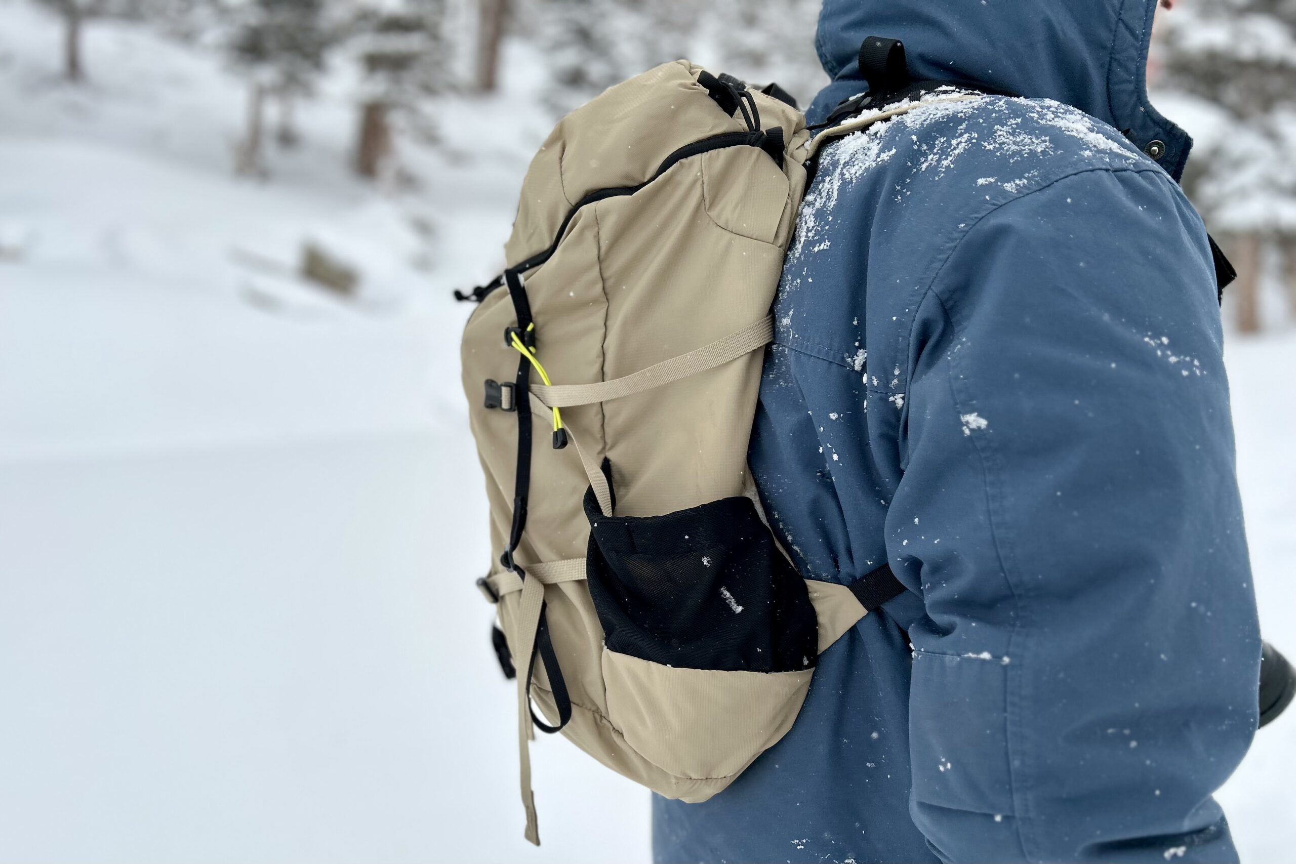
Question: Hey, how wide's the black mesh side pocket?
Answer: The width of the black mesh side pocket is 16.0 cm.

Question: Based on this photo, what's the distance between the yellow drawcord at <538, 368> and the black webbing strap at <520, 506>?
Answer: The estimated distance from the black webbing strap at <520, 506> to the yellow drawcord at <538, 368> is 11.1 cm.

Question: At what distance from the camera does the black mesh side pocket appear?
Answer: Seen from the camera, the black mesh side pocket lies at a depth of 79.2 cm.

